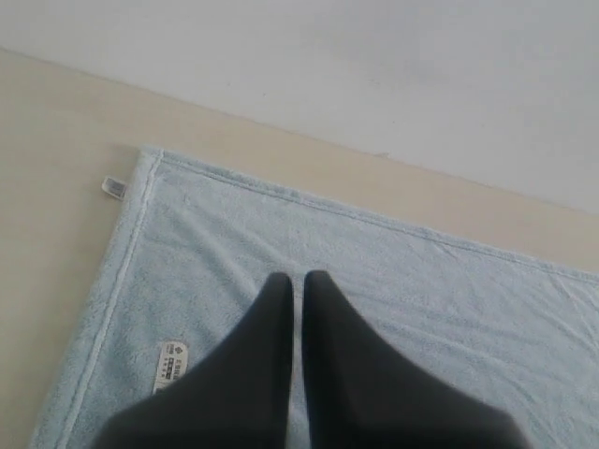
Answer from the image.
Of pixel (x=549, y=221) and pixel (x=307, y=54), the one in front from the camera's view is pixel (x=307, y=54).
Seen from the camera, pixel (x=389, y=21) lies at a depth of 60.9 centimetres.
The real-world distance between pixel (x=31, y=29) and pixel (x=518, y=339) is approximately 69.7 centimetres.
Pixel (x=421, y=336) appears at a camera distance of 47.6 centimetres.
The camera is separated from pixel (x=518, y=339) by 52.8 centimetres.
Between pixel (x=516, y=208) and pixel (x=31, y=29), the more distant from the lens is pixel (x=516, y=208).
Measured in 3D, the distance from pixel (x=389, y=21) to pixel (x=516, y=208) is 39.7 centimetres.
